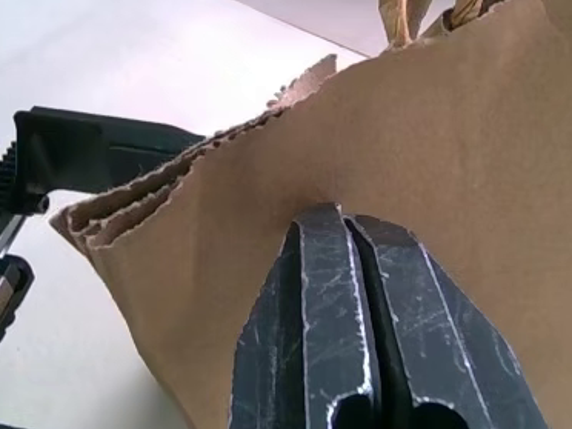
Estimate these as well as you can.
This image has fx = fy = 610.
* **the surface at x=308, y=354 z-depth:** 0.06 m
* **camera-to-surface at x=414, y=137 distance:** 0.10 m
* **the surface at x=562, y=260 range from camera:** 0.12 m
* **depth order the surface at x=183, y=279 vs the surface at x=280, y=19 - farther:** the surface at x=280, y=19
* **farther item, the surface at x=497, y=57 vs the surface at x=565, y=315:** the surface at x=565, y=315
